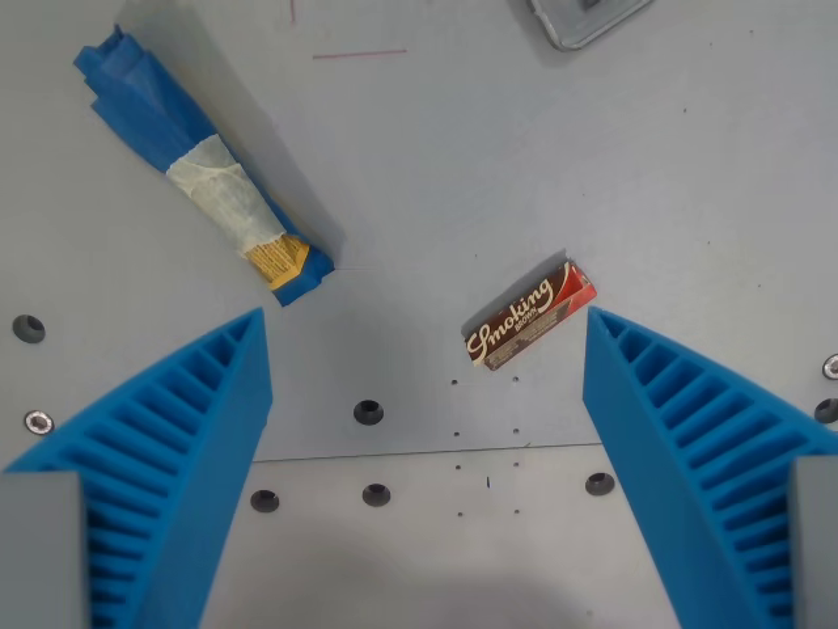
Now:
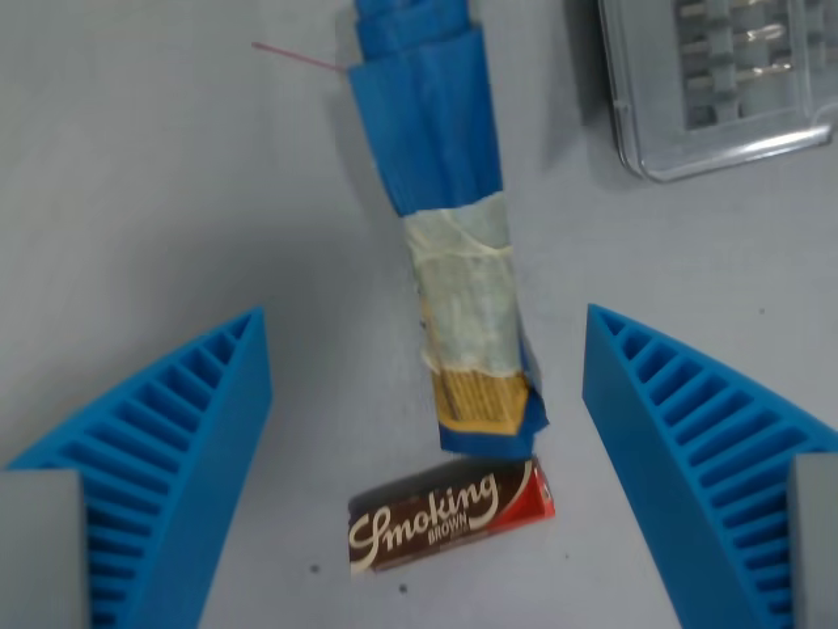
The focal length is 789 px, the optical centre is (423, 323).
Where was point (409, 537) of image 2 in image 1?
[504, 333]
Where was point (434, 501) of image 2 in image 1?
[513, 308]
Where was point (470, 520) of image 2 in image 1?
[538, 309]
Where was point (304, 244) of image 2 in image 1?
[380, 167]
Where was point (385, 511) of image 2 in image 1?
[485, 326]
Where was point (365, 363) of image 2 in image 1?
[441, 232]
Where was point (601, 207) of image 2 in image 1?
[553, 79]
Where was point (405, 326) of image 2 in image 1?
[458, 199]
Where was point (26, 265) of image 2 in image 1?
[225, 235]
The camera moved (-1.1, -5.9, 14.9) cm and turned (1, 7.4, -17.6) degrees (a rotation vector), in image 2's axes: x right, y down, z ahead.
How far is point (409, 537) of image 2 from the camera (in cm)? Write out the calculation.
Same point in image 1: (504, 333)
Lens distortion: small
Corrected for the turn = (504, 333) rotated by (-1, -7.4, 17.6) degrees = (395, 355)
Parallax in y = 355 - 537 = -182 px
Pixels from centre = 355 - 323 = 32 px
Depth = (focal length × move down - pixels from centre × move ahead) / parallax = (789 × (-5.9) - 32 × 14.9) / (-182) = (-4655.1 - 476.8) / (-182) = -5131.9 / (-182) = 28.2 cm
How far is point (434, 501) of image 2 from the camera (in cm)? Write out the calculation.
Same point in image 1: (513, 308)
Lens distortion: small
Corrected for the turn = (513, 308) rotated by (-1, -7.4, 17.6) degrees = (411, 334)
Parallax in y = 334 - 501 = -167 px
Pixels from centre = 334 - 323 = 11 px
Depth = (focal length × move down - pixels from centre × move ahead) / parallax = (789 × (-5.9) - 11 × 14.9) / (-167) = (-4655.1 - 163.9) / (-167) = -4819 / (-167) = 28.9 cm
